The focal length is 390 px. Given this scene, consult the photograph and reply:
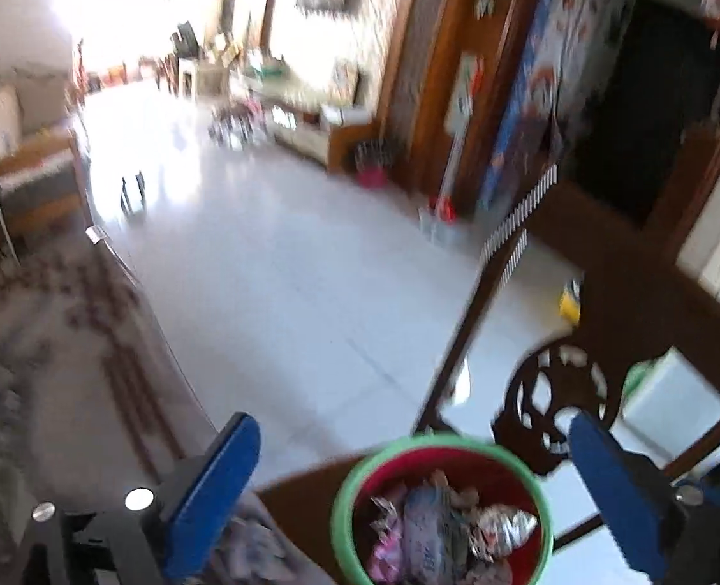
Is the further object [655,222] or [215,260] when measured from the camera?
[655,222]

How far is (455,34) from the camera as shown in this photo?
5.925ft

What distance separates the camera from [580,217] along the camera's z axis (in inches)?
16.21

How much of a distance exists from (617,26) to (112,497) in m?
3.934

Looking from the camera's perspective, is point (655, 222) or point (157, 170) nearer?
point (655, 222)

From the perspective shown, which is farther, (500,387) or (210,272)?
(210,272)

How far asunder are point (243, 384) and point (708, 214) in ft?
6.480

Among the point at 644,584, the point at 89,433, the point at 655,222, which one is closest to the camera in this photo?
the point at 89,433

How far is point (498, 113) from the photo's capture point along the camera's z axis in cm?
195.2

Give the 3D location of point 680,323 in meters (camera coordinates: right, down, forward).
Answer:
(0.354, 0.032, 0.329)

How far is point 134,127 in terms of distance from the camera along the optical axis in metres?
3.138

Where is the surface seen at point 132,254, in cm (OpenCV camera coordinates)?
(-115.2, -19.5, 172.7)

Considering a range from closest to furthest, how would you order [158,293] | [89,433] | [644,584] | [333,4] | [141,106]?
[89,433], [644,584], [158,293], [333,4], [141,106]

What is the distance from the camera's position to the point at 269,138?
3.055 meters

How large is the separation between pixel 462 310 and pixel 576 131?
7.616ft

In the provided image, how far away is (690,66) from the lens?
6.609ft

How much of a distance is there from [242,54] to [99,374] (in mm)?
4403

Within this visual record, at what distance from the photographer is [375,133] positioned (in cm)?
254.6

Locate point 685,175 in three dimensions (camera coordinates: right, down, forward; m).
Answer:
(2.119, -0.820, 1.847)

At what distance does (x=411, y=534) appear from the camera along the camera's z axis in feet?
1.313

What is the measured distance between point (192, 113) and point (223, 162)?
1.540 metres

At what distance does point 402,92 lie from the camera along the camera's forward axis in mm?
2250

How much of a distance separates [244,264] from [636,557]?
180.6cm
